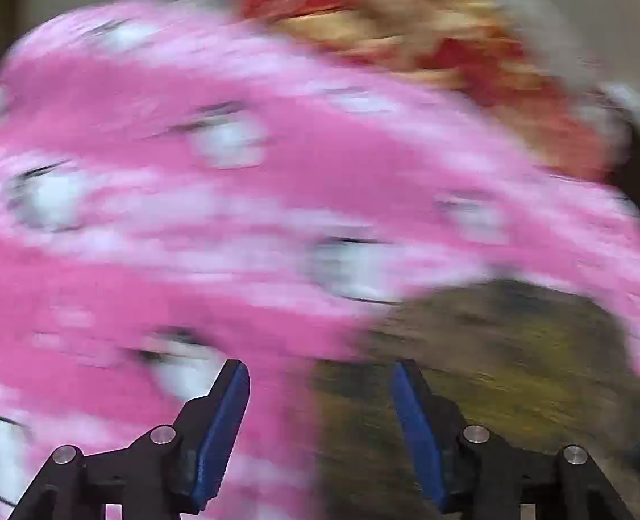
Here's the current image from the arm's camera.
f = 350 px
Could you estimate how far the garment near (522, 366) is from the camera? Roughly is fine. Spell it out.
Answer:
twenty-one centimetres
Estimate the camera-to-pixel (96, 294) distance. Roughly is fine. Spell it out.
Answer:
fourteen centimetres
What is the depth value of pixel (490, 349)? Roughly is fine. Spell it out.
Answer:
twenty-one centimetres
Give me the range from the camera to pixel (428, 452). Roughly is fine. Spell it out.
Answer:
seven centimetres
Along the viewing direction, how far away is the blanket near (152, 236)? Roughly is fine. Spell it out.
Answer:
seventeen centimetres
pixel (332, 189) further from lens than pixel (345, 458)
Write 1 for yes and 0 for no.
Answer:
1
